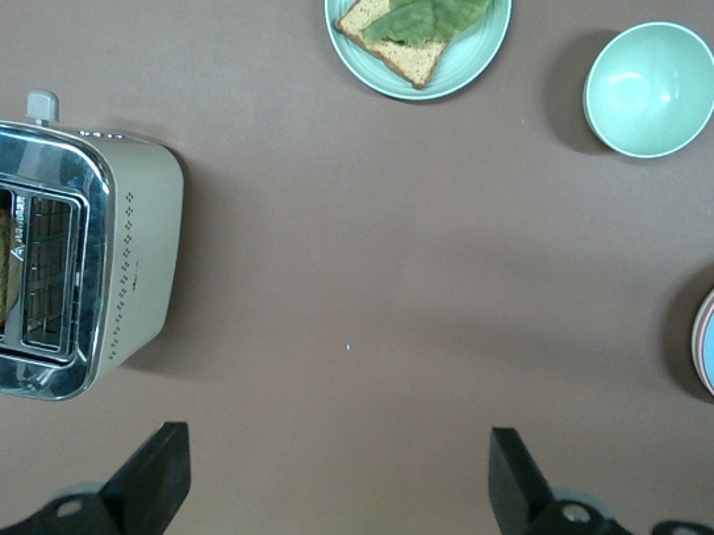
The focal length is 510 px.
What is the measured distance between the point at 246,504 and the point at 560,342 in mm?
464

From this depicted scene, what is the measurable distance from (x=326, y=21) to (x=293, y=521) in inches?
24.68

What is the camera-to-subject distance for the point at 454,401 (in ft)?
2.113

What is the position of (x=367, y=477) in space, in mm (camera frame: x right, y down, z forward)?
(14, 277, 671)

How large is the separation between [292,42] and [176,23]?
133 millimetres

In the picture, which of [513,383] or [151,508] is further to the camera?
[513,383]

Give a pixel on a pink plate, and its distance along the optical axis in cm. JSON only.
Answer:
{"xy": [701, 335], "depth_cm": 57.3}

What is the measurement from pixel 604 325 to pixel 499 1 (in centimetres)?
39.5

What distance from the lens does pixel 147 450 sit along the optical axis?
0.132m

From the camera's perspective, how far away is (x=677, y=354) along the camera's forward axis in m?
0.615

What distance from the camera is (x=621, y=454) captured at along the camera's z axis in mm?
644

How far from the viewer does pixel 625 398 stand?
0.630 metres

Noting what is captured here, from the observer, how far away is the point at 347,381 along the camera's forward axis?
0.647m

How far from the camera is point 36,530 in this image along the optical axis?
10.1cm

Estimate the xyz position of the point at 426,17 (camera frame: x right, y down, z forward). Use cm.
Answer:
(7.4, -26.4, 53.1)

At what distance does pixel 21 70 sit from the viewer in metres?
0.594

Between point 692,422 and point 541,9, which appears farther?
point 692,422

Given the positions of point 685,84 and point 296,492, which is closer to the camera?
point 685,84
